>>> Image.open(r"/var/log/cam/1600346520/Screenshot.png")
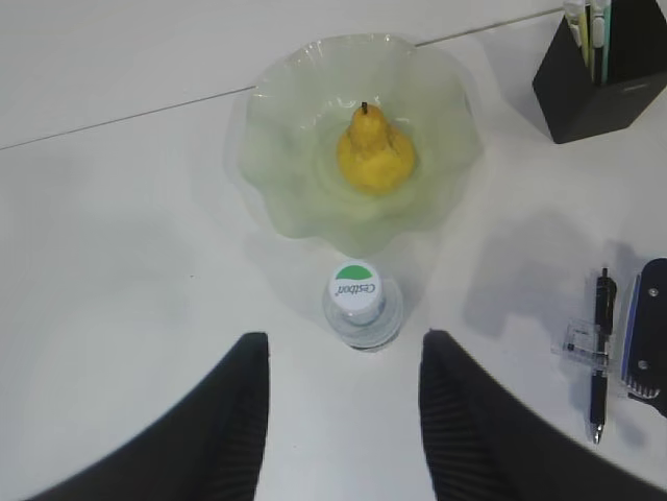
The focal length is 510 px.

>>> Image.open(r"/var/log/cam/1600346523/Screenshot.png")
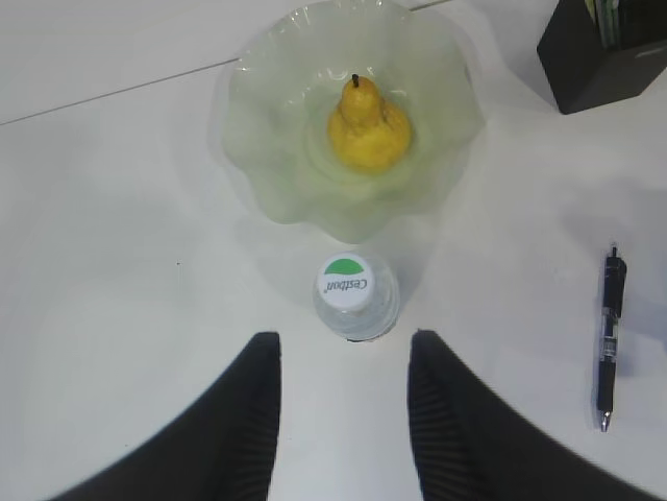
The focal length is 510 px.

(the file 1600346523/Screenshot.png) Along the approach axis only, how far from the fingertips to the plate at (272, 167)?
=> roughly 0.346 meters
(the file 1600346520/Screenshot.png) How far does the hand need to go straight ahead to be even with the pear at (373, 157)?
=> roughly 0.341 meters
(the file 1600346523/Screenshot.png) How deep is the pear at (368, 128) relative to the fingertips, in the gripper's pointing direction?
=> roughly 0.316 meters
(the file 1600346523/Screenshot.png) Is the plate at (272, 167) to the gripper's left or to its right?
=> left
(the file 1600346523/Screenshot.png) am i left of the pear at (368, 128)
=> yes
